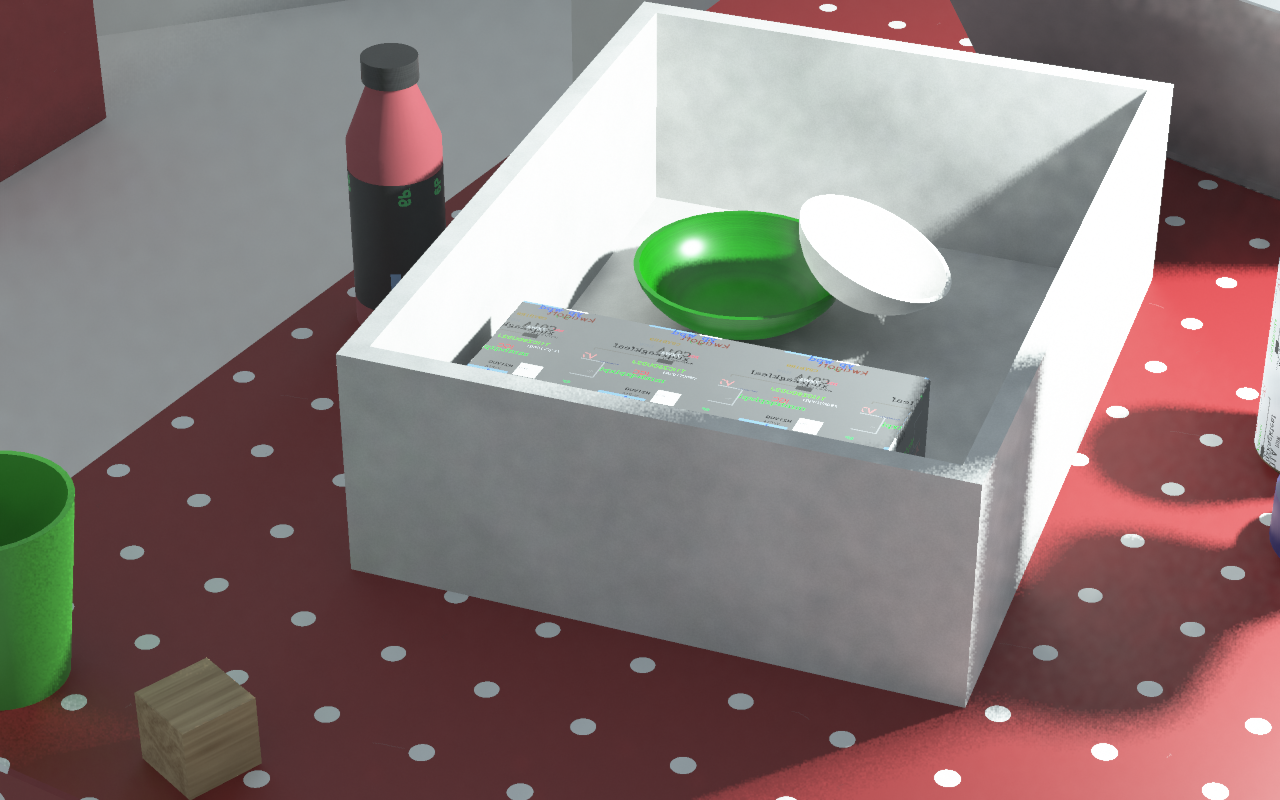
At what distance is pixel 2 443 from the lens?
9.851ft

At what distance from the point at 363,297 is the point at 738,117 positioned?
24.3 centimetres

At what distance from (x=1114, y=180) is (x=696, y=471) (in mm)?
309

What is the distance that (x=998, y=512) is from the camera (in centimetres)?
124.5

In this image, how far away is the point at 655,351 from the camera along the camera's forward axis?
1.38 metres

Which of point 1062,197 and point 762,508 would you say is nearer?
point 762,508

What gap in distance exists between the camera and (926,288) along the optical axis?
150.2 cm

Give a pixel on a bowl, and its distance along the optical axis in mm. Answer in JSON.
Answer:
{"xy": [731, 275], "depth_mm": 1563}

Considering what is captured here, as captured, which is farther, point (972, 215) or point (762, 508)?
point (972, 215)

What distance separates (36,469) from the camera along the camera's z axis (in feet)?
4.13

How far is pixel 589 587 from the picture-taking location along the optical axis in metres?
1.30

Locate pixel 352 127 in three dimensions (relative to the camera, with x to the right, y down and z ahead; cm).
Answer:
(-14.9, -14.2, 147.5)

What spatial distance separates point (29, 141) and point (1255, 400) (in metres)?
2.33

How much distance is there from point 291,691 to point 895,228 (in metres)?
0.45

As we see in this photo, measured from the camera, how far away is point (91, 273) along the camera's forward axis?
330.2 cm

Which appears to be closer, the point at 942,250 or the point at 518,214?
the point at 518,214

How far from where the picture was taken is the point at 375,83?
1.45 metres

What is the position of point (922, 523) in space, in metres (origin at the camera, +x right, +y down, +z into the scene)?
(0.121, 0.053, 1.215)
